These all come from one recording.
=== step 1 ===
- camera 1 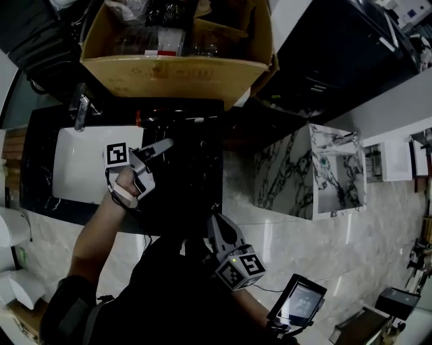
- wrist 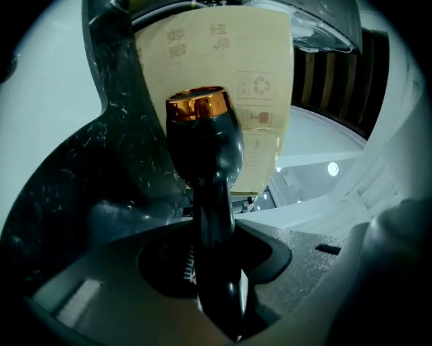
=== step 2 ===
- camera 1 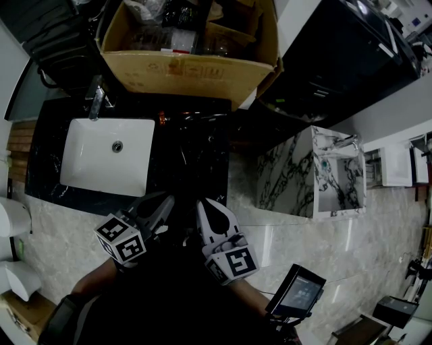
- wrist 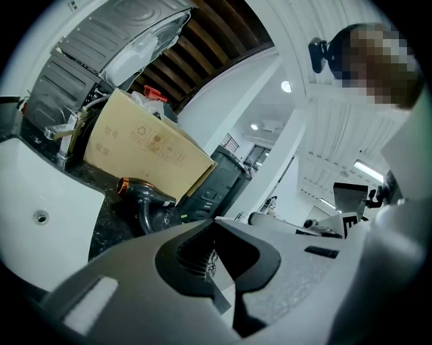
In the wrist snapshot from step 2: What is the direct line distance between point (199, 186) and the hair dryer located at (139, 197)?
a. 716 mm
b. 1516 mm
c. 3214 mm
a
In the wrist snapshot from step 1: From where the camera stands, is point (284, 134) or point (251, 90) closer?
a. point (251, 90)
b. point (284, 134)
a
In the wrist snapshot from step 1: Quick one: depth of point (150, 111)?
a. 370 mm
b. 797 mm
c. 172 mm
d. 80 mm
c
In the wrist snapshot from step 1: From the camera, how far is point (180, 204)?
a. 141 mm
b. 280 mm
b
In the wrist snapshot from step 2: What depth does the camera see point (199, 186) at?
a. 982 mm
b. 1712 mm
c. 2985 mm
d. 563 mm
a
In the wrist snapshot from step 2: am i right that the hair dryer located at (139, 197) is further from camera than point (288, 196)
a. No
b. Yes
a
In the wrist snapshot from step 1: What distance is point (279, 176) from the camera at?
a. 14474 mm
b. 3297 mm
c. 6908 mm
b
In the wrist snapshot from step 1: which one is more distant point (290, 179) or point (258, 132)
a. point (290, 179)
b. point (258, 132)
a
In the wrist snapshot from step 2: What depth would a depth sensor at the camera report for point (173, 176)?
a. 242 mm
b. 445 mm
b
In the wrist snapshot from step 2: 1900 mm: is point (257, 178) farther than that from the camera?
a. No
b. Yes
a
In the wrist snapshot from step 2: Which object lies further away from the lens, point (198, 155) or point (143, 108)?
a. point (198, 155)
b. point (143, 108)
a
